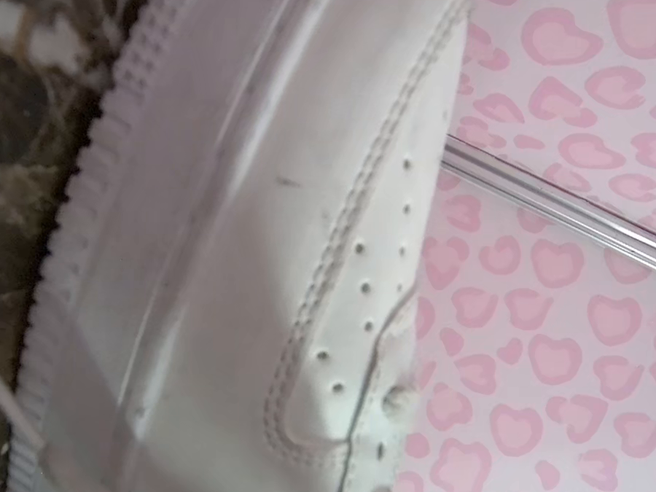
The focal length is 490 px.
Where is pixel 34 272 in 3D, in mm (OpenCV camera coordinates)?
(-56, 5, 86)

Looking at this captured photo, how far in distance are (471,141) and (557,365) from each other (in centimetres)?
32.4

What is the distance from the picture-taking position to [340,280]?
3.46 inches

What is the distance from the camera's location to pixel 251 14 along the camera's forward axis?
0.082m

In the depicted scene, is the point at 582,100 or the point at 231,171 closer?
the point at 231,171

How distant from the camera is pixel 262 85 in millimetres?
81

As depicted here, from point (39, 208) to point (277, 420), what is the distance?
0.055 m

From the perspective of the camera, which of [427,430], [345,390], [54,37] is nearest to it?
[54,37]

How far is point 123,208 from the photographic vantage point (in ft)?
0.266

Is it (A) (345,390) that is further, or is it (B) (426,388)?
(B) (426,388)

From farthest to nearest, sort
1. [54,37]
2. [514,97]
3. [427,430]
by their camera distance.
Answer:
1. [427,430]
2. [514,97]
3. [54,37]

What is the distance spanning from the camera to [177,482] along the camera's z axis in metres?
0.086

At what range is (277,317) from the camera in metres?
0.085

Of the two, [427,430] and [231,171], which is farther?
[427,430]

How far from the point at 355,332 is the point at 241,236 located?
0.028 m

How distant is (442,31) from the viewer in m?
0.095

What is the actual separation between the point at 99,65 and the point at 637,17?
1.676 ft

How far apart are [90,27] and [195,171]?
2.6cm

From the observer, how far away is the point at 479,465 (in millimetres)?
704

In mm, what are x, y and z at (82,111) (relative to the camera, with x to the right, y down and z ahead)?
(-42, -21, 82)

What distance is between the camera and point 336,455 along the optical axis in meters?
0.094

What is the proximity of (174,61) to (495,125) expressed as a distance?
2.154 ft

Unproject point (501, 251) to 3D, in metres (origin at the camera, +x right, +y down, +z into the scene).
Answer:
(0.248, 0.013, 0.762)
